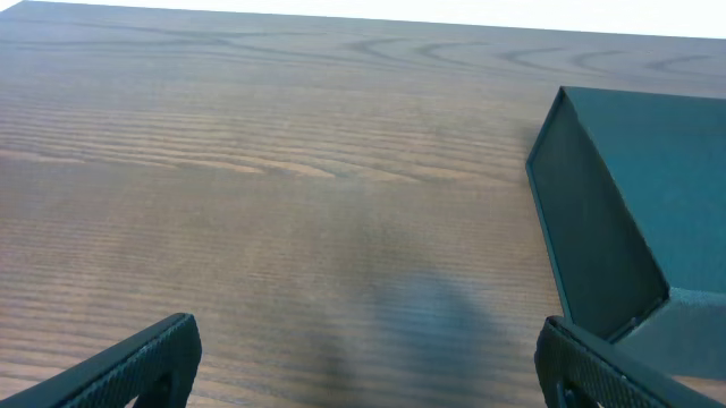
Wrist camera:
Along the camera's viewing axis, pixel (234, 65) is forty-four centimetres out.
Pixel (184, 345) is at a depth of nine centimetres.
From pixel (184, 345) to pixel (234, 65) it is forty-three centimetres.
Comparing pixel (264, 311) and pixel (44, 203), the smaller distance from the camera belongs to pixel (264, 311).
